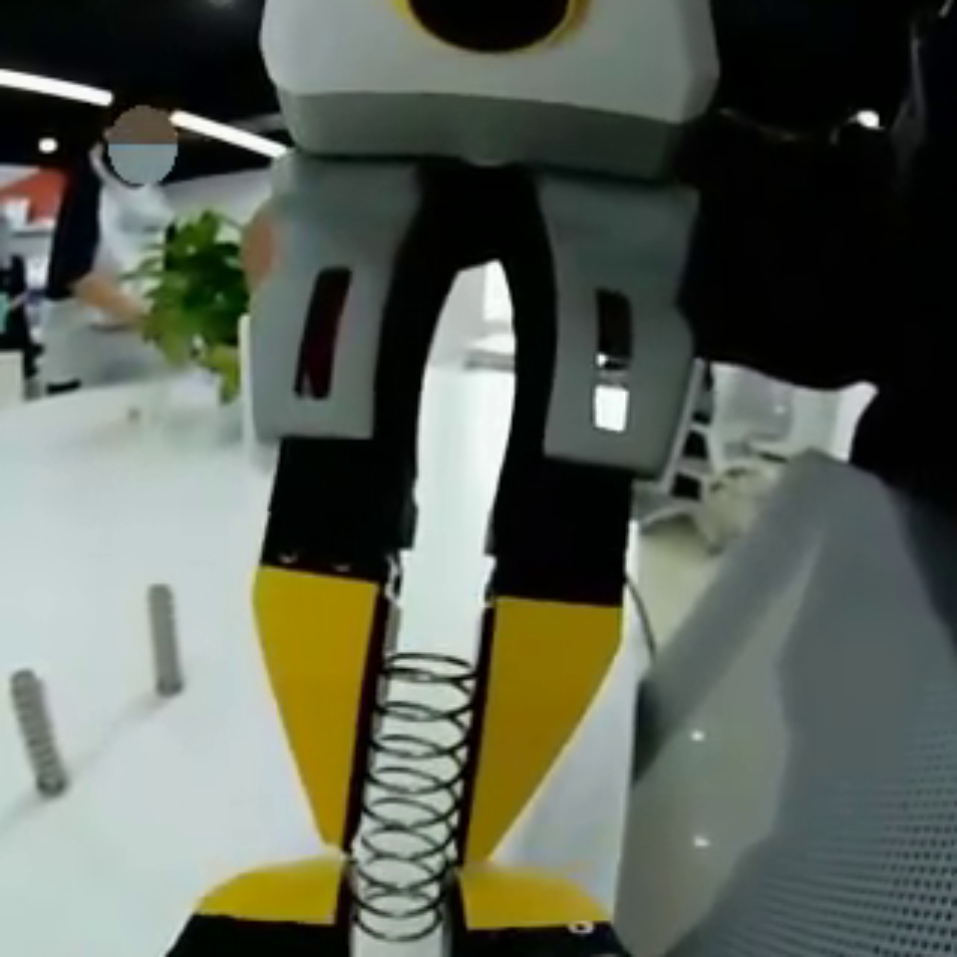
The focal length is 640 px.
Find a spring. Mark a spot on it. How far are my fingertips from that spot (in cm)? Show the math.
Where the fingertips would meet: at (431, 859), depth: about 11.6 cm
Spring: at (398, 835), depth: about 10.1 cm
Ahead = object depth - fingertip depth = 10.1 - 11.6 = -1.5 cm
Right of the fingertips: about -0.6 cm
Down from the fingertips: about -1.2 cm
Straight-line distance = sqrt(ahead^2 + right^2 + down^2) = sqrt((-1.5)^2 + (-0.6)^2 + (-1.2)^2) = 2.0 cm
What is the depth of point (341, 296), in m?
0.10
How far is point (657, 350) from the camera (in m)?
0.10
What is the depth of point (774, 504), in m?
0.30
